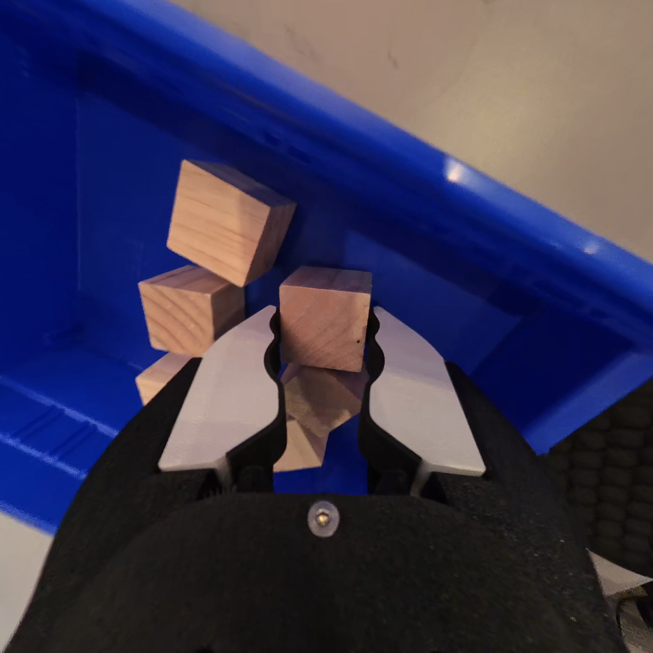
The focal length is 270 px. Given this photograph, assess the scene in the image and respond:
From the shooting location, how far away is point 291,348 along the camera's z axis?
12.7 cm

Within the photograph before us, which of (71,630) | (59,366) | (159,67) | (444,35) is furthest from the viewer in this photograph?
(59,366)

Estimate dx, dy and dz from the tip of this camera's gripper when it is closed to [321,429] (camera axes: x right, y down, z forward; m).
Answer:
(-0.002, 0.065, 0.007)

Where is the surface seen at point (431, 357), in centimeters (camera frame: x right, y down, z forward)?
(3.7, 1.1, 9.5)

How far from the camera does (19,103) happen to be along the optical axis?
4.91 inches

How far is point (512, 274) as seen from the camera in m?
0.11

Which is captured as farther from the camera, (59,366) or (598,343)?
(59,366)

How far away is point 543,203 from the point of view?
125mm

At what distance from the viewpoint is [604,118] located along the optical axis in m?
0.11

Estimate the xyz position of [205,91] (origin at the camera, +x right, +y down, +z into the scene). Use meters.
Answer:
(-0.030, -0.058, 0.067)

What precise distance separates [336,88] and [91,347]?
240mm

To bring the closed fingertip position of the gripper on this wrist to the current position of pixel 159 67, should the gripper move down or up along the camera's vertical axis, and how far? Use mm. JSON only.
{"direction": "up", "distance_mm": 54}

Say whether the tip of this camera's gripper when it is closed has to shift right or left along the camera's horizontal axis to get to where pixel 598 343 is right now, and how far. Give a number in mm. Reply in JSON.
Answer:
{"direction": "right", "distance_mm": 110}

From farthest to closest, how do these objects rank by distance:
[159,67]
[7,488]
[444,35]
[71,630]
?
[7,488] > [444,35] > [159,67] > [71,630]

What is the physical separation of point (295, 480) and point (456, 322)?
0.515 feet

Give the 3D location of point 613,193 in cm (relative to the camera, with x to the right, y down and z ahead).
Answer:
(12.5, -5.8, 11.9)

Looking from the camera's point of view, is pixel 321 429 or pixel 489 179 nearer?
pixel 489 179

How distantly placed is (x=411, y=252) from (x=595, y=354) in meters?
0.09

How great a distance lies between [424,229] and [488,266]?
0.03m

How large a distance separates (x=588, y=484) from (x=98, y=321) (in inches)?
13.64

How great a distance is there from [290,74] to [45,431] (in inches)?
8.74

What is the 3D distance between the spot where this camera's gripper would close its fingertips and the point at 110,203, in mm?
144

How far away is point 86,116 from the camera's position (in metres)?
0.14

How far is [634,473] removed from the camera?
0.514 feet

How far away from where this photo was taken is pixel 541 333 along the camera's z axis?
13.5 cm

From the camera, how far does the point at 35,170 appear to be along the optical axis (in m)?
0.14

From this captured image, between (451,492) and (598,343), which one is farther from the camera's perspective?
(598,343)
